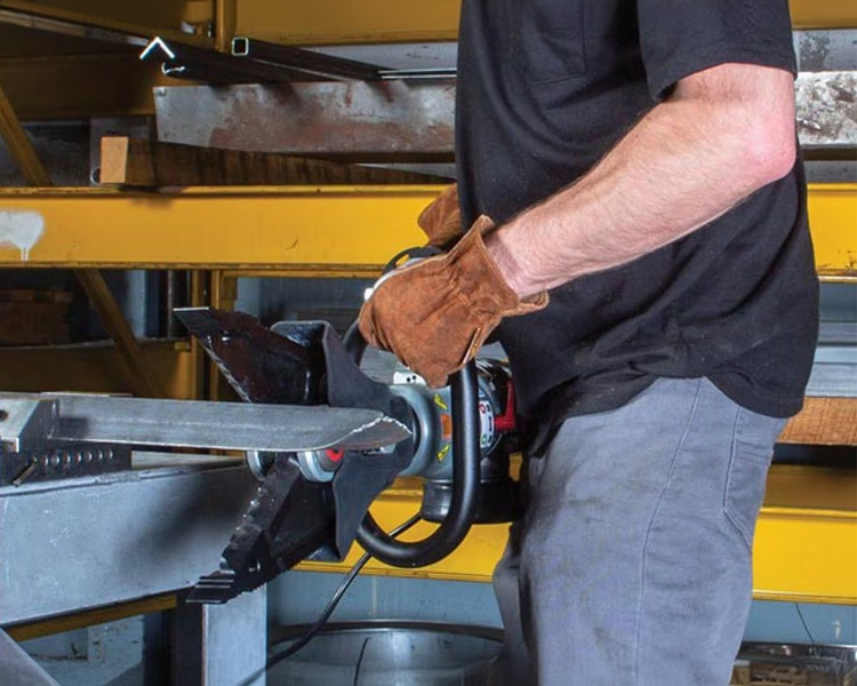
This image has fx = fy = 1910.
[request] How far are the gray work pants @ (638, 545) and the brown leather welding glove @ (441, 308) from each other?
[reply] 0.29m
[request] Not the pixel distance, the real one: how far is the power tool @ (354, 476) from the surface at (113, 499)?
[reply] 0.24m
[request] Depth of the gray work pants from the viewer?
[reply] 1.78m
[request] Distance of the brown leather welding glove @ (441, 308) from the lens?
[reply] 1.82m
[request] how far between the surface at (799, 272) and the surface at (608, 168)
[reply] 0.26m
